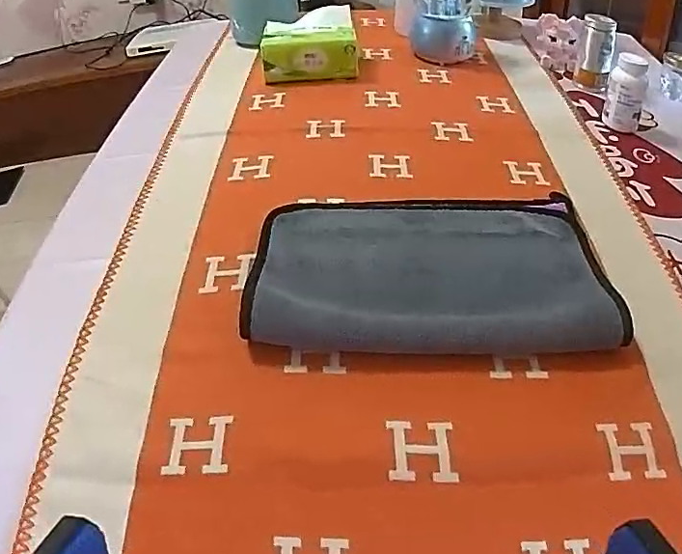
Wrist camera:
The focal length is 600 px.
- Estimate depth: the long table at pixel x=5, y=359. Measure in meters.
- about 0.448 meters
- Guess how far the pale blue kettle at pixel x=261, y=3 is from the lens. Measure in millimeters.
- about 885 millimeters
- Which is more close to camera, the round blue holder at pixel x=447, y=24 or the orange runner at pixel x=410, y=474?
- the orange runner
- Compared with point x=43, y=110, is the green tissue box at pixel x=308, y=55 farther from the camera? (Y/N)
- N
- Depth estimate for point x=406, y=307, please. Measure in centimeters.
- about 45.0 centimeters
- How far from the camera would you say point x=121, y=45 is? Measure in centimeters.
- about 216.7 centimeters
